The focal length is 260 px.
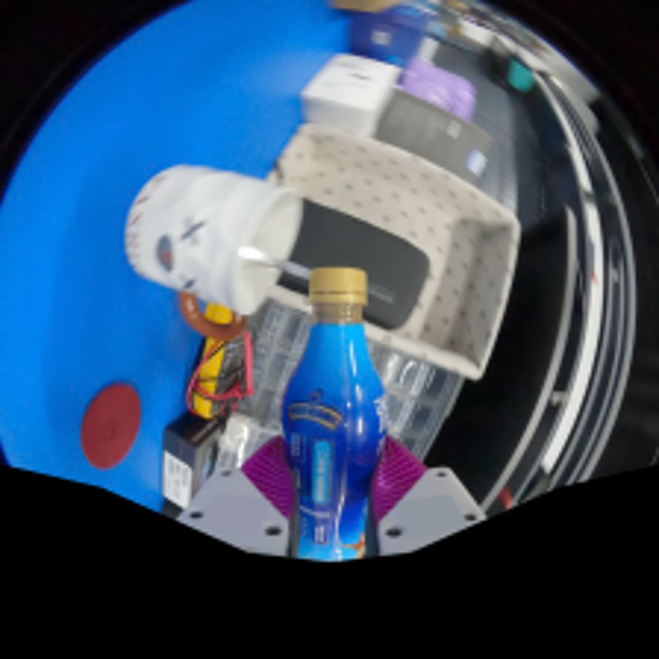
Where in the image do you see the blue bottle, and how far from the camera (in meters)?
[333, 442], 0.101 meters

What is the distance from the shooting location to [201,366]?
25.8 cm

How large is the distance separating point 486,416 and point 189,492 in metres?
0.473

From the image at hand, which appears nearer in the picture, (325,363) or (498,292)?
(325,363)

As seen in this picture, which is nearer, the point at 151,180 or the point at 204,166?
the point at 151,180

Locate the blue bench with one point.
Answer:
(75,325)

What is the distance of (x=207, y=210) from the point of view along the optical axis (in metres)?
0.105

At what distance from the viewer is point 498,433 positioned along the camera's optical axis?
0.305 metres

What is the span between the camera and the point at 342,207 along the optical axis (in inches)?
14.31

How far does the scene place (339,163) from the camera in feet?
1.140

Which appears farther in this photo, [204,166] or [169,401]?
[169,401]

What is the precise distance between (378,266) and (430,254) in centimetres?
13.4

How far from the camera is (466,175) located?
340 millimetres

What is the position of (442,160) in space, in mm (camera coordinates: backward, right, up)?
(-333, 188, 283)

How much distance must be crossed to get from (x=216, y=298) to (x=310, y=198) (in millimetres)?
304

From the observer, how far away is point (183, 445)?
0.245m

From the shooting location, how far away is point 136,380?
6.89 inches

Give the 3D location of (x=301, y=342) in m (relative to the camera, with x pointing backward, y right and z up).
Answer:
(-0.385, -0.045, -0.022)

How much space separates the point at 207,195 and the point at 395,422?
1.292 ft
